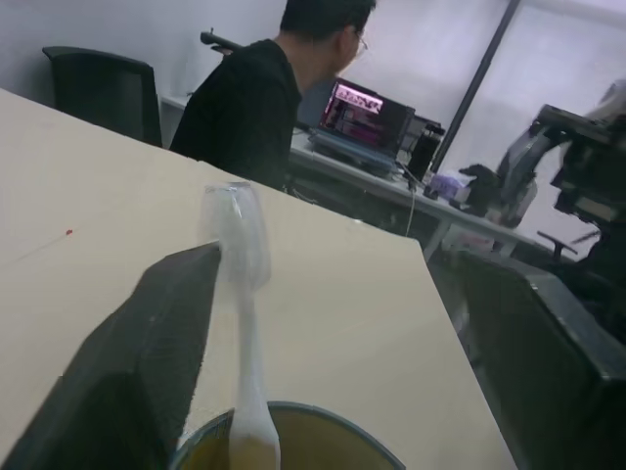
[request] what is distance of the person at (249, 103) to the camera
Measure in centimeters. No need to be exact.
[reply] 80 cm.
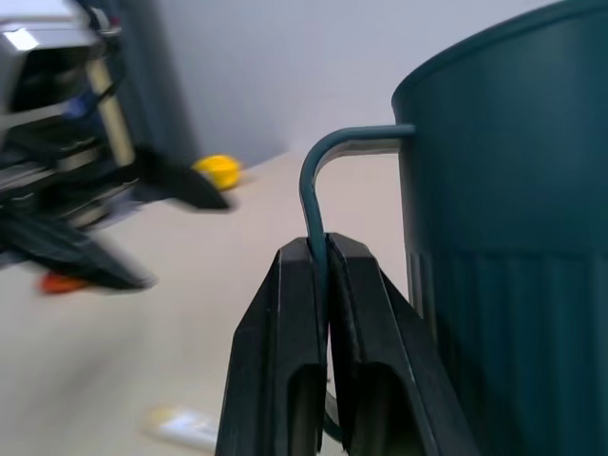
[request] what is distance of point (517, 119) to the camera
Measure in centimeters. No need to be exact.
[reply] 7 cm.
